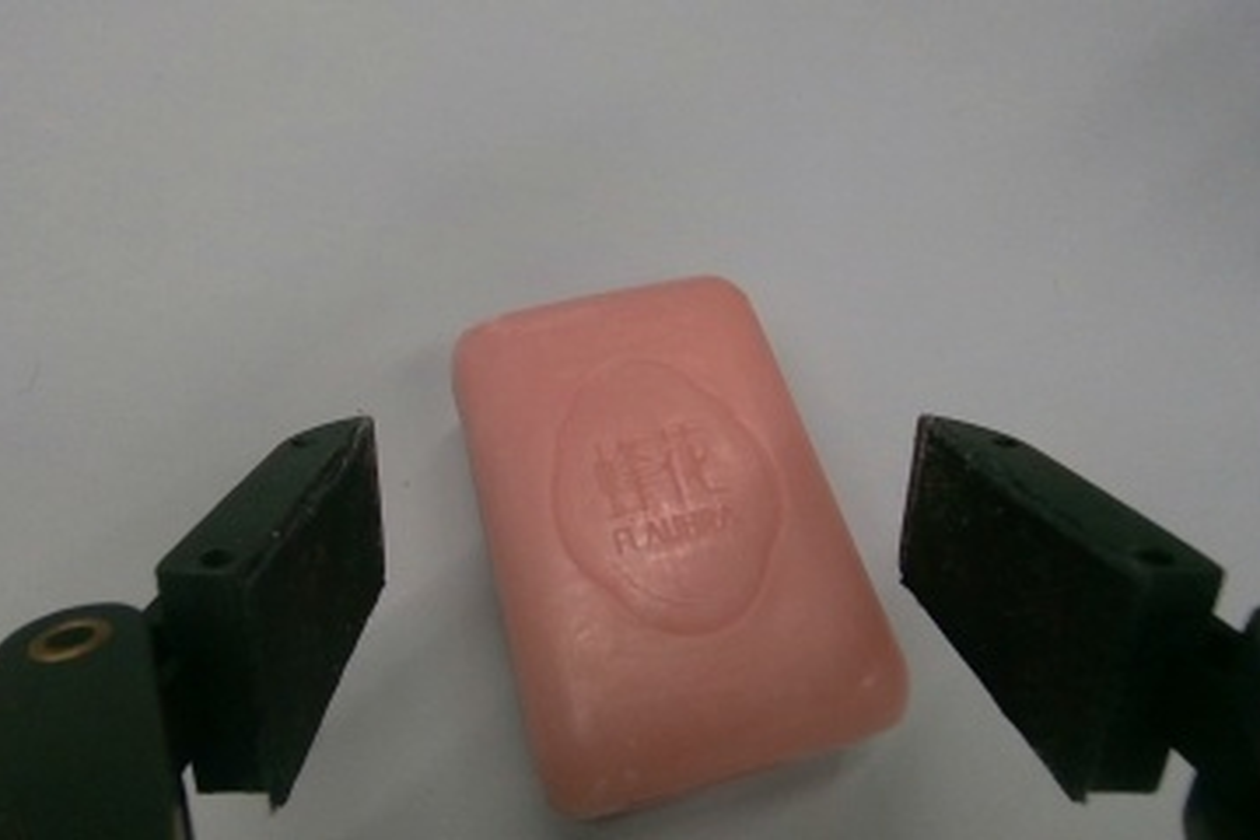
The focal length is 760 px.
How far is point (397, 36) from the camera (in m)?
0.20
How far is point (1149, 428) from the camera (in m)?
0.14
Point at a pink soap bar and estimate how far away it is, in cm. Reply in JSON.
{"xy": [708, 659], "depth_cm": 9.9}
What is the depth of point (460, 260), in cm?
16.4
